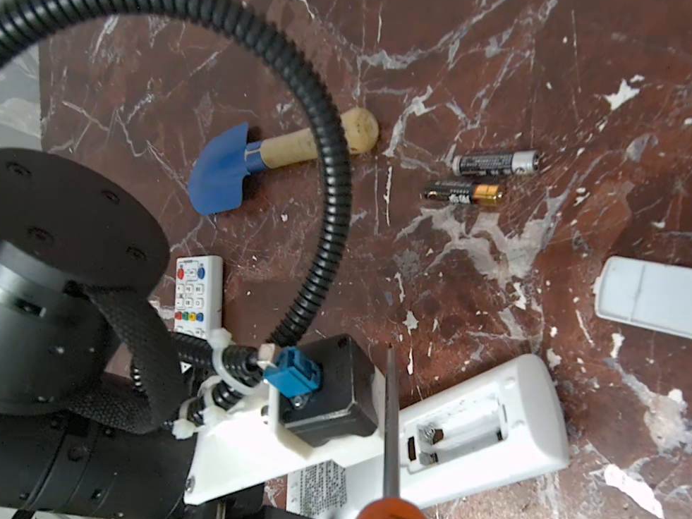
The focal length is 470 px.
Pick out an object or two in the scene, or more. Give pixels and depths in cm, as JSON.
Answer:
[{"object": "remote", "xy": [482, 426], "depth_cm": 21.8}, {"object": "white battery cover", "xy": [686, 302], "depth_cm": 18.0}, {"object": "blue toy shovel", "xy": [225, 174], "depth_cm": 38.5}]

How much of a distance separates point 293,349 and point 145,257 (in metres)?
0.057

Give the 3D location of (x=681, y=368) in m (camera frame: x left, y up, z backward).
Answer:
(-0.137, -0.042, -0.180)

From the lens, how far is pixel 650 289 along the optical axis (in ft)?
0.620

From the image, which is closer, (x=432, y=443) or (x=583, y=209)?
(x=583, y=209)

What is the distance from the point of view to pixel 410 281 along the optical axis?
27.3 centimetres

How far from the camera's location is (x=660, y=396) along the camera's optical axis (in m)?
0.184

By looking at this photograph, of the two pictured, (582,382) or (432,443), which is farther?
(432,443)

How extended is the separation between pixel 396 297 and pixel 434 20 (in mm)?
144

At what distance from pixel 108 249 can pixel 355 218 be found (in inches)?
6.65

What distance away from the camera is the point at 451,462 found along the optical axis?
21.5 centimetres

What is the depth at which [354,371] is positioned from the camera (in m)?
0.170

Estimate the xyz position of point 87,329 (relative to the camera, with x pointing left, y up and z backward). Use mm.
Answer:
(80, -22, -154)

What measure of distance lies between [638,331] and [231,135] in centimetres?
31.1

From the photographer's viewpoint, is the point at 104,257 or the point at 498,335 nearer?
the point at 104,257

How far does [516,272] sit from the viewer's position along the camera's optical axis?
0.231m

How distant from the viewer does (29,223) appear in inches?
5.65

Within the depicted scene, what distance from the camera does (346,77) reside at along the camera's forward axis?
0.318 meters
